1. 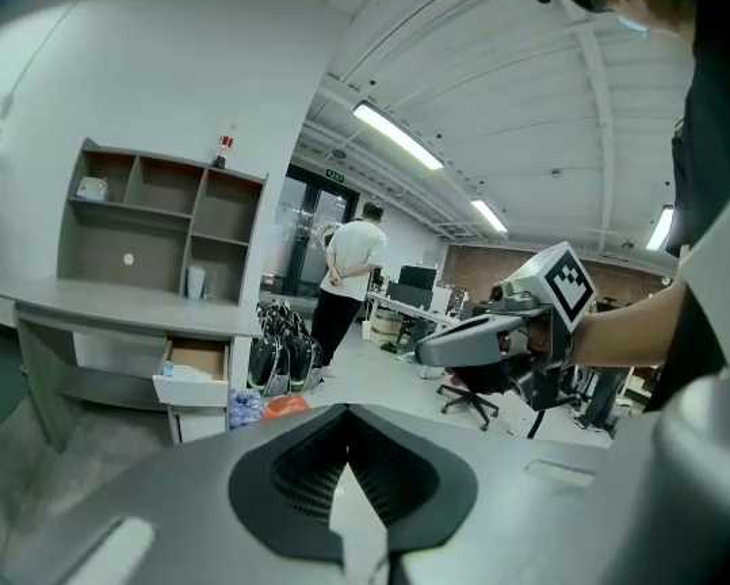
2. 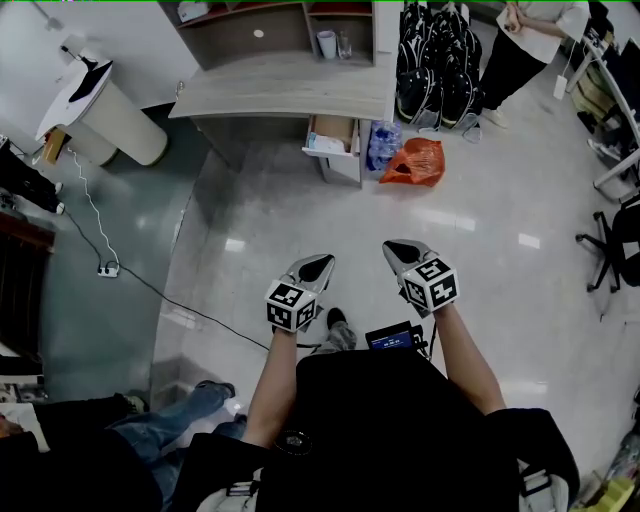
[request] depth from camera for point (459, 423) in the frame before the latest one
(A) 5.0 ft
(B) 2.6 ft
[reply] (A)
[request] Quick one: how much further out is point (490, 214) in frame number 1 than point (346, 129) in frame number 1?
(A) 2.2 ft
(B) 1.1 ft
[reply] (A)
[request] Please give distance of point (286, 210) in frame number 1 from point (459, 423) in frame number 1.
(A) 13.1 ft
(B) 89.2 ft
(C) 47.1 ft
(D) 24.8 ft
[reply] (A)
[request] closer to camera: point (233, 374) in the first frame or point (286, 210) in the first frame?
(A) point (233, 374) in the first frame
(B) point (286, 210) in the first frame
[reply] (A)
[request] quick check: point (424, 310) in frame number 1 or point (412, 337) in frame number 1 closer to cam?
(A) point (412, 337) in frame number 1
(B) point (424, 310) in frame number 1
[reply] (B)
